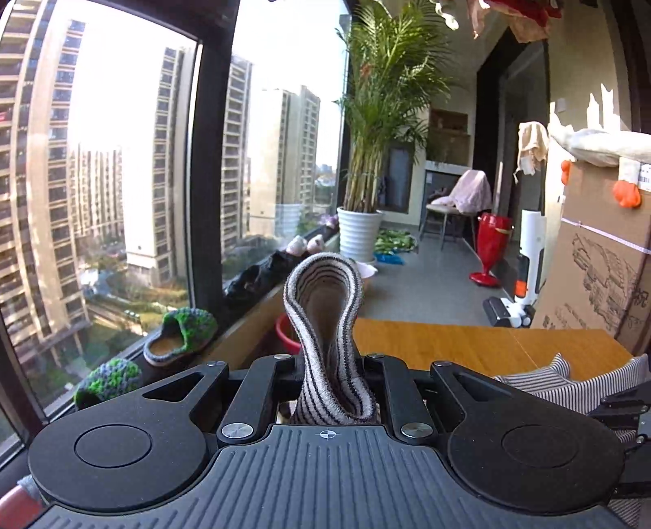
<question>Of the two, the surface at <488, 97> and the surface at <469, 402>, which is closest to the camera?</question>
<answer>surface at <469, 402></answer>
<question>Pick the farther one: the surface at <510, 149> or the surface at <84, 257>.</question>
<answer>surface at <510, 149></answer>
<question>What distance separates the surface at <147, 38> from the camera, in cm?</question>
<answer>49.7</answer>
